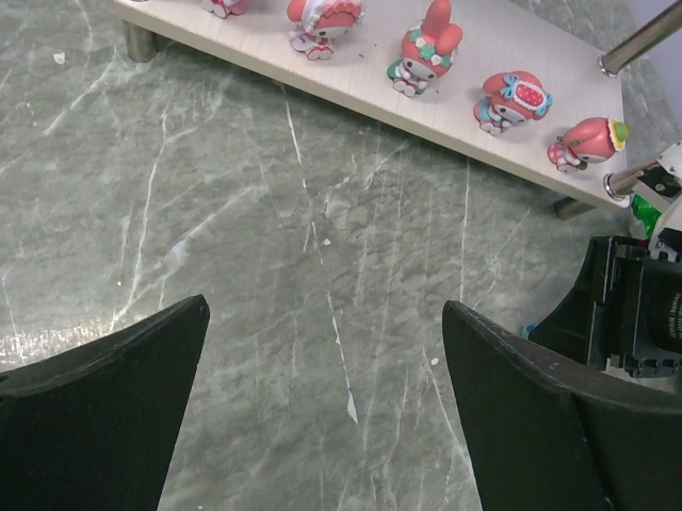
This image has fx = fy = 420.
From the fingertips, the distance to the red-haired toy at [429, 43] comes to 24.6 centimetres.
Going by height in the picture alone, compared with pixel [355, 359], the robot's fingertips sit higher.
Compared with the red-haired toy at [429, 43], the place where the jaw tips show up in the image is lower.
